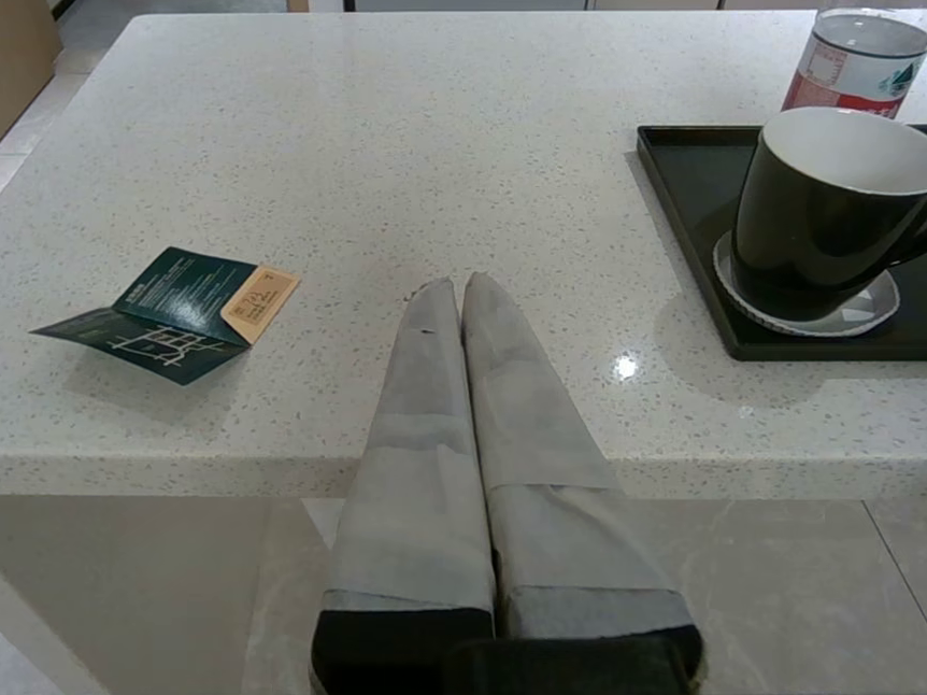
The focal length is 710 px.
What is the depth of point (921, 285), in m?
0.435
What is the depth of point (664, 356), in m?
0.400
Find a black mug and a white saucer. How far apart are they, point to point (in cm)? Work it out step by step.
Black mug: pixel (854, 200), depth ≈ 33.7 cm
White saucer: pixel (873, 305), depth ≈ 40.2 cm
Gap in the image plane ≈ 7.1 cm
Depth gap = 40.2 - 33.7 = 6.5 cm
Distance = sqrt(gap in the image plane^2 + depth gap^2) = sqrt(7.1^2 + 6.5^2) = 9.6 cm
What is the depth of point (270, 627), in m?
1.187
